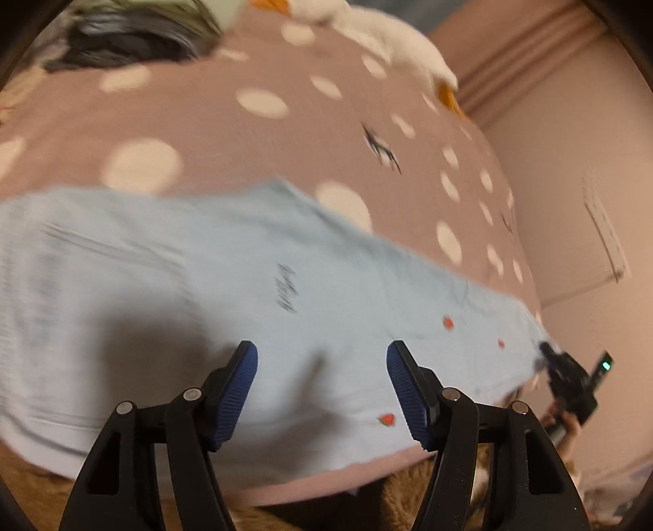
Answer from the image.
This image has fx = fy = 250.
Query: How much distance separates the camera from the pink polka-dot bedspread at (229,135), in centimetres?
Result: Approximately 20.7 centimetres.
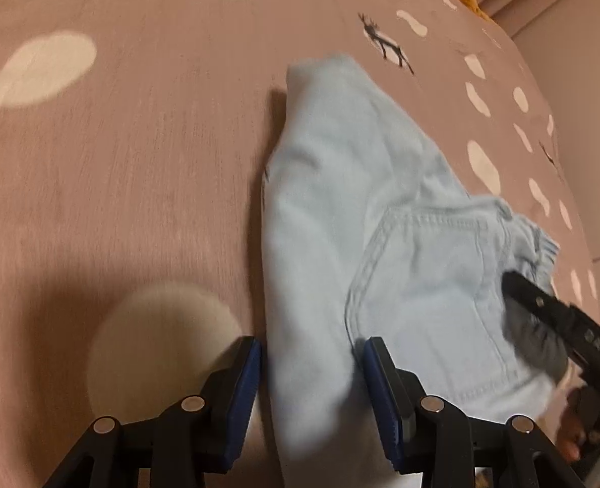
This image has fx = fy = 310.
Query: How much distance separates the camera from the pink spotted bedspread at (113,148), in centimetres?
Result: Approximately 11.6 centimetres.
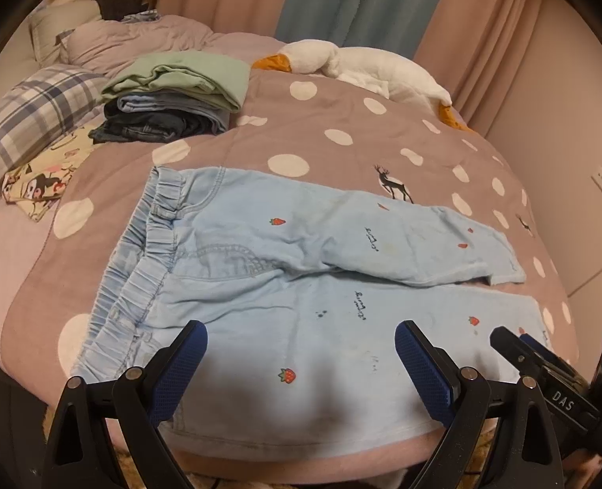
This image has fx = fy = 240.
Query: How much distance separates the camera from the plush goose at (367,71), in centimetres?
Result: Approximately 66.2 centimetres.
